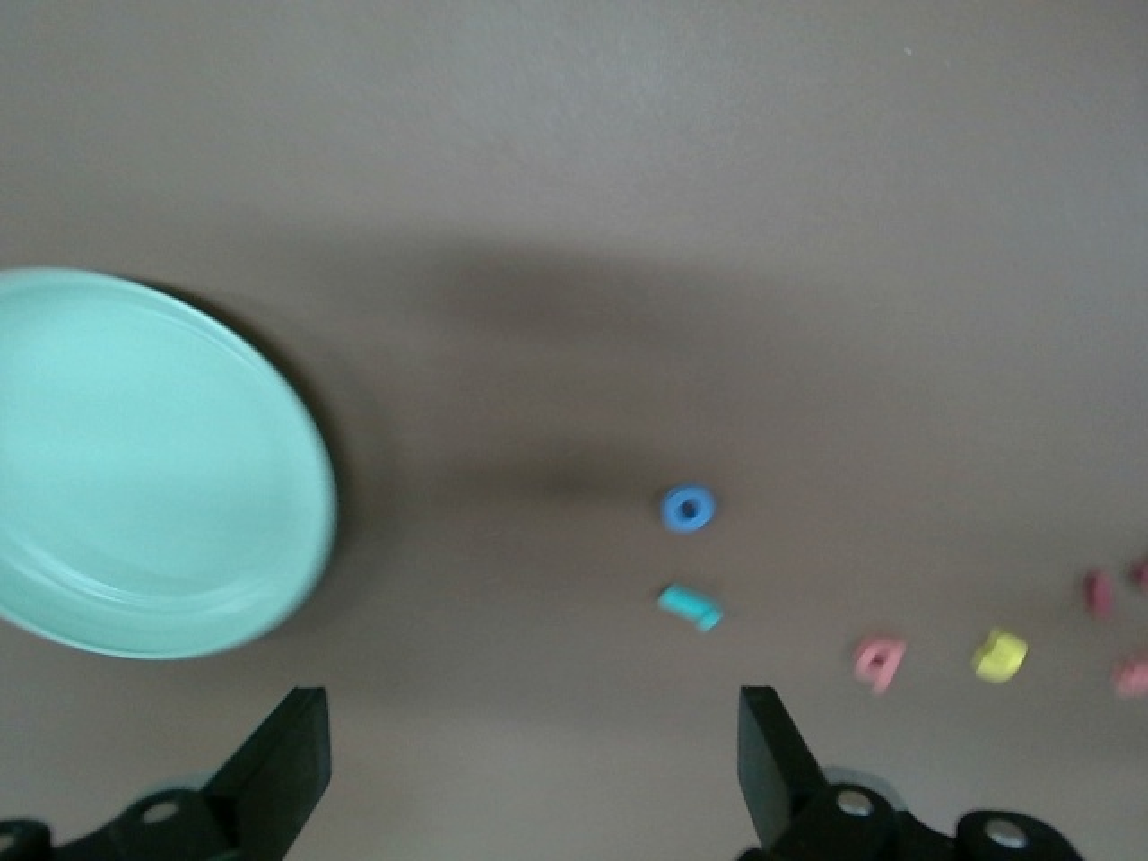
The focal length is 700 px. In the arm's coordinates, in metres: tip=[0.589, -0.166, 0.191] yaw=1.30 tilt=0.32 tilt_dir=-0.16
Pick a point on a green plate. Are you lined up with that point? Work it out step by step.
Green plate: pixel (169, 479)
Spot straight below the gripper: (542, 406)
Offset right in the picture ~ -0.188 m
Offset up in the picture ~ -0.029 m
Picture right, in the arm's axes = (cos(yaw), sin(yaw)) = (cos(1.30), sin(1.30)) = (0.267, 0.964)
Picture up, in the arm's axes = (-sin(yaw), cos(yaw)) = (-0.964, 0.267)
Move = offset right * picture right + offset up * picture up = -0.188 * (0.267, 0.964) + (-0.029) * (-0.964, 0.267) = (-0.022, -0.189) m
New position = tip + move = (0.589, -0.166) + (-0.022, -0.189) = (0.567, -0.355) m
Length of the move = sqrt((-0.022)**2 + (-0.189)**2) = 0.190 m
Lined up (within 0.02 m)? 0.190 >= 0.02, so no
